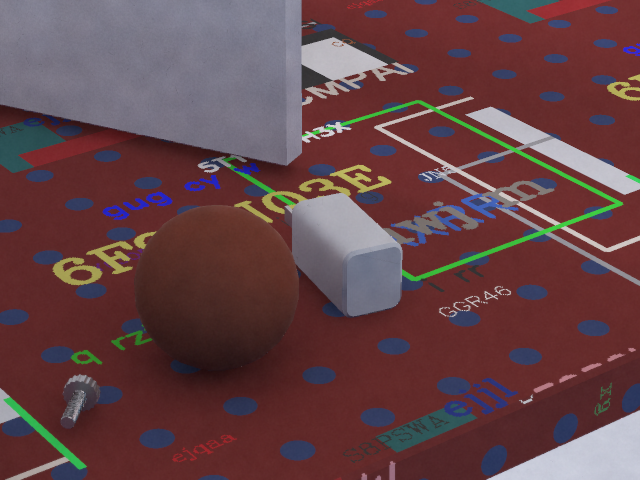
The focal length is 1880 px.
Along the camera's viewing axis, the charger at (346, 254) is sixty-seven centimetres out.
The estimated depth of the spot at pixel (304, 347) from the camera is sixty-seven centimetres.
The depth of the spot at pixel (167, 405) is sixty-three centimetres.
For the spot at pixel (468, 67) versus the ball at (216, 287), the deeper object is the spot at pixel (468, 67).
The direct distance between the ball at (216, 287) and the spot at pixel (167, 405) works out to five centimetres.
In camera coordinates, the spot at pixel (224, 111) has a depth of seventy-nine centimetres.
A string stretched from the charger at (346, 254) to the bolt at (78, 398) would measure eleven centimetres.
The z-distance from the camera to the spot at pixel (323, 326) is sixty-eight centimetres.
